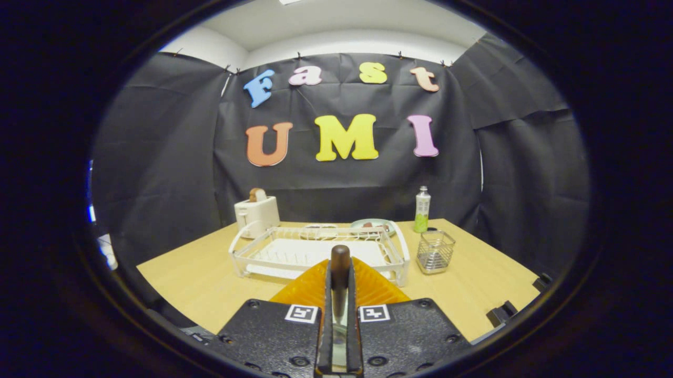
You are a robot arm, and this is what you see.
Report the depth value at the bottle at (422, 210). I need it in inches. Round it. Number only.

24

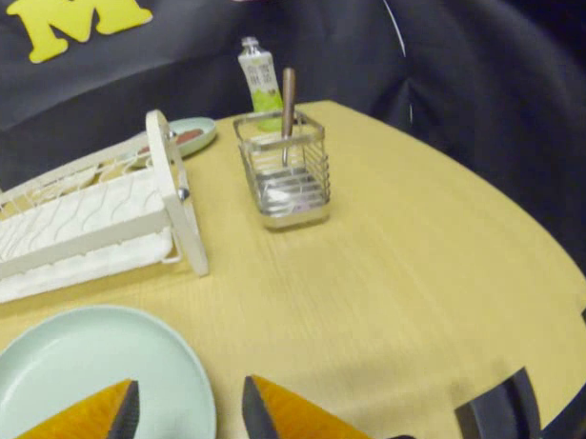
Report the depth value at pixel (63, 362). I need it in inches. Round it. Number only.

6

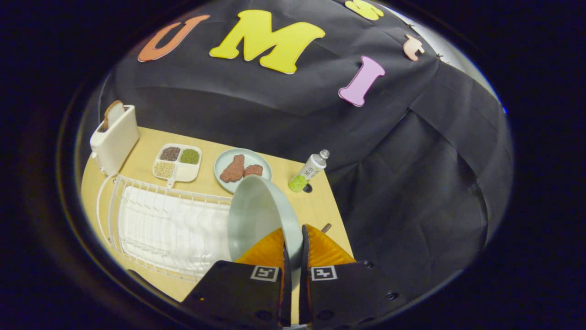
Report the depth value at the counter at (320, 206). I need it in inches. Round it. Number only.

21

